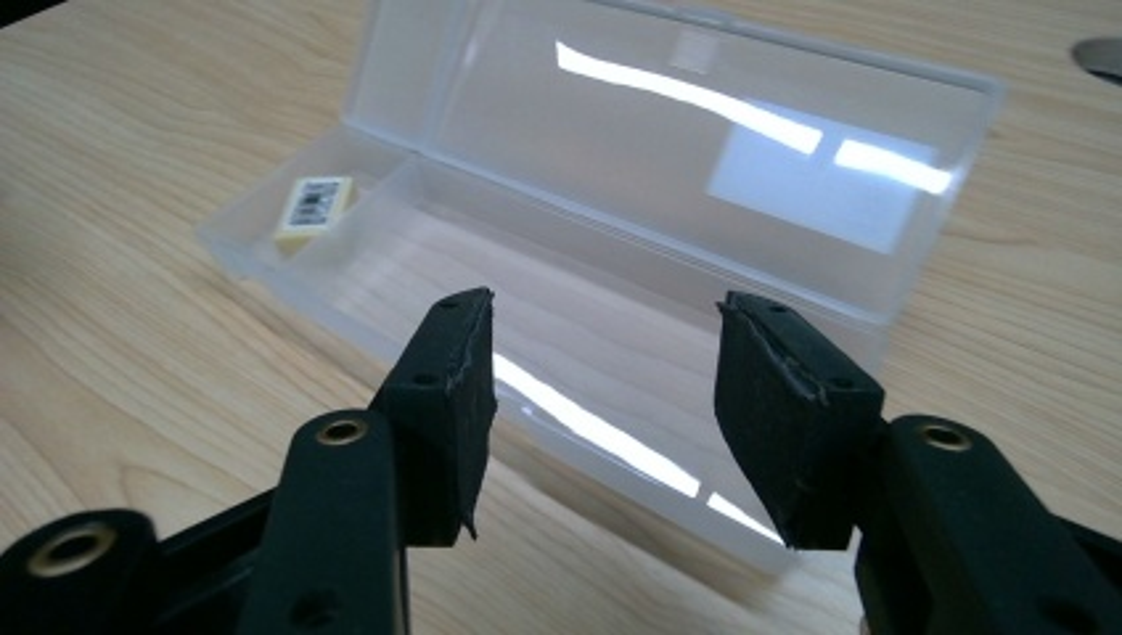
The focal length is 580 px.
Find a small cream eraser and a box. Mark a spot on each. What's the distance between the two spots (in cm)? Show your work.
Small cream eraser: at (321, 194), depth ≈ 22.9 cm
Box: at (620, 157), depth ≈ 19.3 cm
Gap in the image plane ≈ 11.6 cm
Depth gap = 22.9 − 19.3 = 3.6 cm
Total distance = √(gap in the image plane² + depth gap²) = √(11.6² + 3.6²) = 12.1 cm
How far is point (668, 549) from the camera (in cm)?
14.4
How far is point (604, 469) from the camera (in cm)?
15.8
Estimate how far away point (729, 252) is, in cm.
18.2
